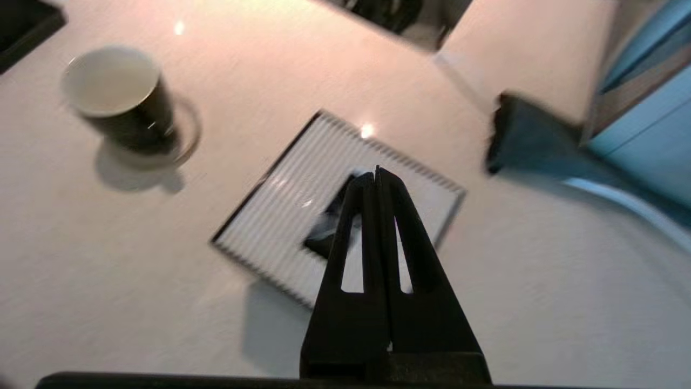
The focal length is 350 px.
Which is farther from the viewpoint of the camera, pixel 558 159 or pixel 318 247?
pixel 558 159

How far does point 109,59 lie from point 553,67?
59.9 cm

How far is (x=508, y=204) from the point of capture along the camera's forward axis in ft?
1.400

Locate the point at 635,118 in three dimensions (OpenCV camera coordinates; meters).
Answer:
(0.334, -0.088, 0.398)

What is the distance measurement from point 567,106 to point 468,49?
168 mm

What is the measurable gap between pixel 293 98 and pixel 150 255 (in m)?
0.254

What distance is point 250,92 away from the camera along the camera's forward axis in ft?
1.512

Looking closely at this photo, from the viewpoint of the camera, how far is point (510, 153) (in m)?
0.420

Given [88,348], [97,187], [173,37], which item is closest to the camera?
[88,348]

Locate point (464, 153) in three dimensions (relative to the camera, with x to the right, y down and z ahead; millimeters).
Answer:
(152, -53, 449)

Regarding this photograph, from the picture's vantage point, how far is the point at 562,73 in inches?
21.14

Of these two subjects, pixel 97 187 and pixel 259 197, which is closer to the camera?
pixel 259 197

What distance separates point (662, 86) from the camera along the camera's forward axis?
14.24 inches

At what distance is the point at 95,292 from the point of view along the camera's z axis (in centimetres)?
34.3

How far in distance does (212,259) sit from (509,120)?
0.375 metres

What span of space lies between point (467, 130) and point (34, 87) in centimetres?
55.7

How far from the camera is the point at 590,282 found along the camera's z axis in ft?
1.290

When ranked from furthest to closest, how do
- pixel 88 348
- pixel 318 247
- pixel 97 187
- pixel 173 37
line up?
pixel 173 37 → pixel 97 187 → pixel 88 348 → pixel 318 247

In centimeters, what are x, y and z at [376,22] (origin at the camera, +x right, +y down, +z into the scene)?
(4.7, -26.7, 54.1)

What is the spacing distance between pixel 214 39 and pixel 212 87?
0.282 feet

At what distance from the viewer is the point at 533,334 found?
362 mm

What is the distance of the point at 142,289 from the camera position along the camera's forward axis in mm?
347

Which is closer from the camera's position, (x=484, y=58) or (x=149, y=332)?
(x=149, y=332)
